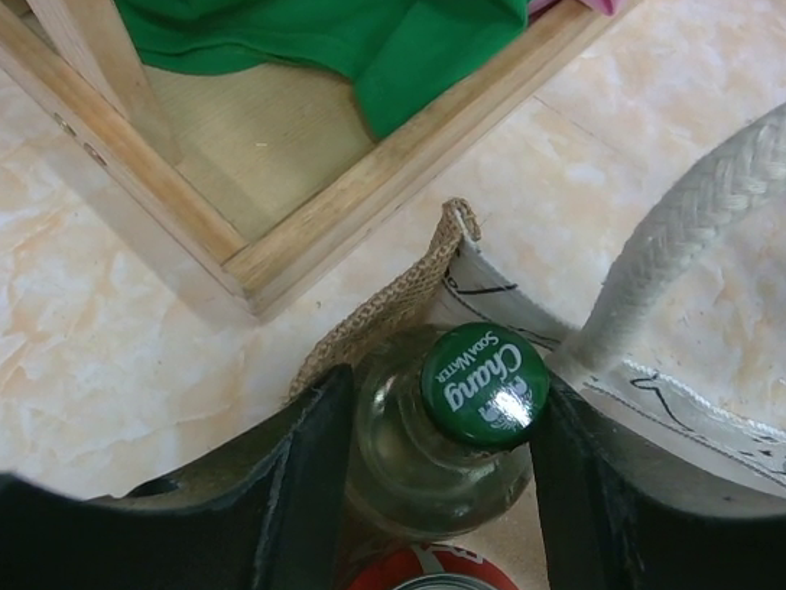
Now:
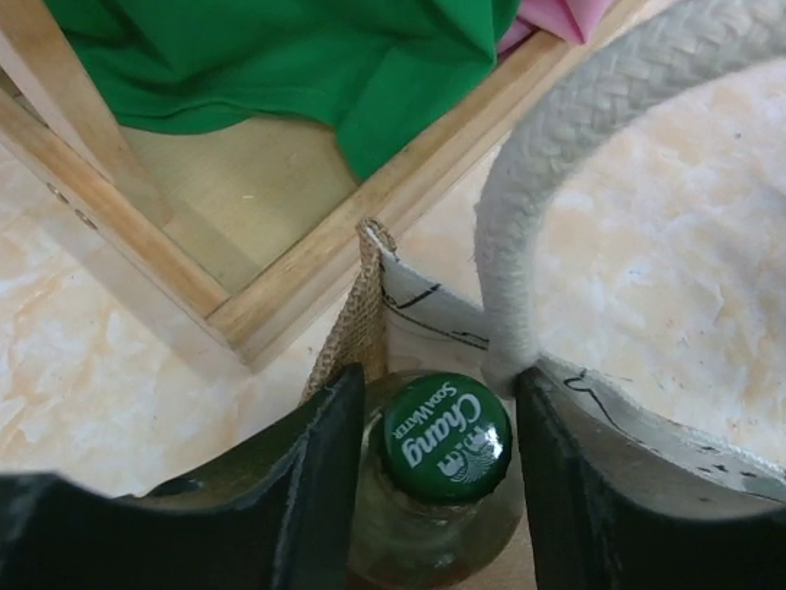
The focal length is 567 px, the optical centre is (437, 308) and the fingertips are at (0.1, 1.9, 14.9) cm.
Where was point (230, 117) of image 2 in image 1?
[245, 60]
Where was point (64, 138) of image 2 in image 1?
[77, 66]
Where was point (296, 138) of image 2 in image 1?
[312, 87]
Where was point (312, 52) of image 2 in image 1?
out of view
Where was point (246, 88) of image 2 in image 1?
[263, 31]
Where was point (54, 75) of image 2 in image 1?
out of view
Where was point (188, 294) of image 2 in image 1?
[204, 238]
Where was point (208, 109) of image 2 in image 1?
[223, 49]
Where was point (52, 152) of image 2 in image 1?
[63, 81]
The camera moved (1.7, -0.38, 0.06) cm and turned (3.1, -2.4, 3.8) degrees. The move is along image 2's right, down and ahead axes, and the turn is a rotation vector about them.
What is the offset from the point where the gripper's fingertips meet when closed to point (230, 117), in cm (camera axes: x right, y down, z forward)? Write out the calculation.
Same point in image 1: (245, 60)
Lens distortion: small
Without the rotation = (245, 60) rotated by (-3.1, 2.4, -3.8) degrees = (260, 111)
Parallax in x = 260 - 230 = 30 px
Pixels from centre = 260 - 437 = -177 px
Depth = (focal length * move right - pixels from centre * move ahead) / parallax = (567 * 1.7 - (-177) * 0.06) / 30 = (963.9 - (-10.62)) / 30 = 974.52 / 30 = 32.5 cm
Right of the camera = (x - centre x) * depth / focal length = (230 - 437) * 32.5 / 567 = -11.9 cm
Down from the camera = (y - centre y) * depth / focal length = (117 - 308) * 32.5 / 567 = -10.9 cm
From the fingertips = (right, down, depth) - fingertips = (-11.9, -10.9, 32.5) - (0.1, 1.9, 14.9) = (-12.0, -12.8, 17.6) cm
Between the fingers? no
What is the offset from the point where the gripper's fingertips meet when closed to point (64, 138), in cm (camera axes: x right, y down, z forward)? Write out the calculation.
Same point in image 1: (77, 66)
Lens distortion: small
Without the rotation = (77, 66) rotated by (-3.1, 2.4, -3.8) degrees = (103, 129)
Parallax in x = 103 - 64 = 39 px
Pixels from centre = 103 - 437 = -334 px
Depth = (focal length * move right - pixels from centre * move ahead) / parallax = (567 * 1.7 - (-334) * 0.06) / 39 = (963.9 - (-20.04)) / 39 = 983.94 / 39 = 25.2 cm
Right of the camera ~ -16.9 cm
Down from the camera ~ -7.7 cm
From the fingertips = (right, down, depth) - fingertips = (-16.9, -7.7, 25.2) - (0.1, 1.9, 14.9) = (-17.0, -9.6, 10.3) cm
Between the fingers? no
